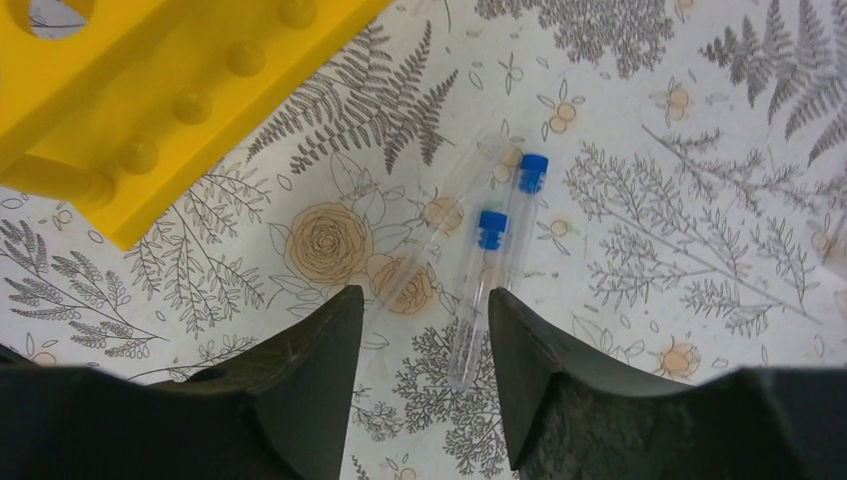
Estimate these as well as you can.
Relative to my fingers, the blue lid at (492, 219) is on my right.
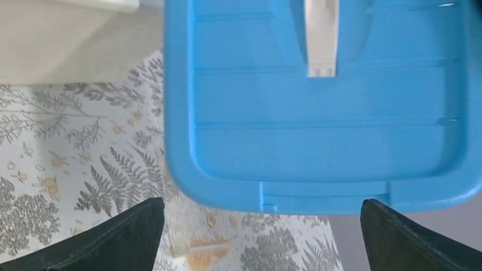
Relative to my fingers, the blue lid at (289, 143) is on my right.
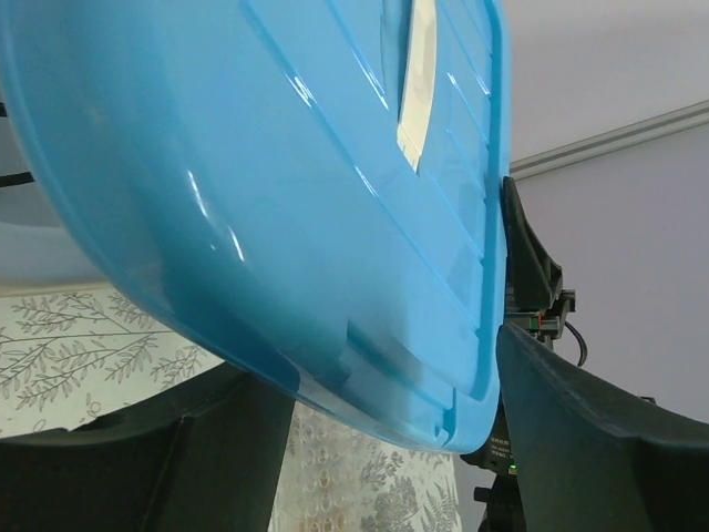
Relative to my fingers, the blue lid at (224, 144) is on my left.
